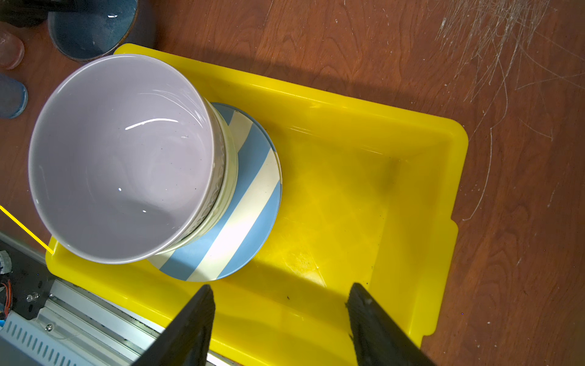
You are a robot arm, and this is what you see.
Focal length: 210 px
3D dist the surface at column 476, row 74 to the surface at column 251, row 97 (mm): 296
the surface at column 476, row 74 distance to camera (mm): 268
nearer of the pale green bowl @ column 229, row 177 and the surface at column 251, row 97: pale green bowl @ column 229, row 177
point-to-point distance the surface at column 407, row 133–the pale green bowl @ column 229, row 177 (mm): 171
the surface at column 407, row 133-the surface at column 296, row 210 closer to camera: surface at column 407, row 133
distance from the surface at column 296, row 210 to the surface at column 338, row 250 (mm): 71
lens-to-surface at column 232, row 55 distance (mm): 319
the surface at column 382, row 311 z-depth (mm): 75
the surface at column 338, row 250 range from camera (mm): 265
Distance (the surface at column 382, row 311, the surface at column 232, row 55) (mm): 350
